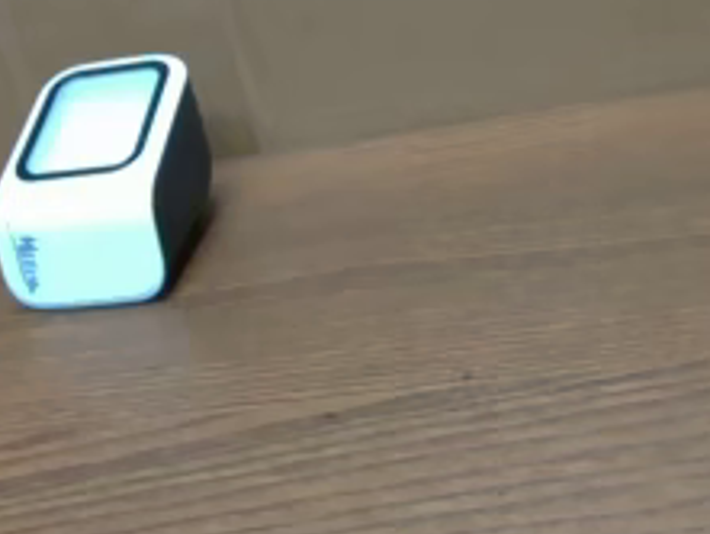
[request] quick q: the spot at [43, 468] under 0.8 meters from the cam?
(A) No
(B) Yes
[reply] (B) Yes
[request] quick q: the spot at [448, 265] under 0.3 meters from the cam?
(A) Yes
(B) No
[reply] (B) No
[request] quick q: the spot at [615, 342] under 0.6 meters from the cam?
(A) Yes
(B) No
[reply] (A) Yes
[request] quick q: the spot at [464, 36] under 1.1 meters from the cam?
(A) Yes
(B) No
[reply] (A) Yes
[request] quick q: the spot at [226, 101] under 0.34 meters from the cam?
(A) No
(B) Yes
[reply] (A) No
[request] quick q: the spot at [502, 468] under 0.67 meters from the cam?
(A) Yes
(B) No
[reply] (A) Yes
